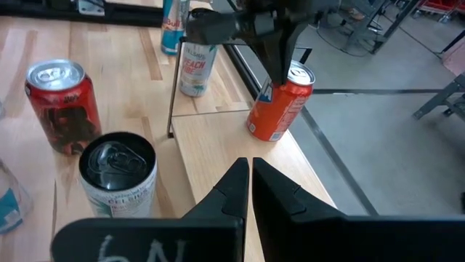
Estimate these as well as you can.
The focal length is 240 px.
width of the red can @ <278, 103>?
My estimate is 6.2 centimetres.
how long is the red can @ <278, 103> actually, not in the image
Around 13.2 centimetres, longest side.
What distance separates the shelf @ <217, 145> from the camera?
Around 35.7 centimetres.
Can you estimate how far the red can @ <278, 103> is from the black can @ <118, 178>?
Straight line: 22.5 centimetres.
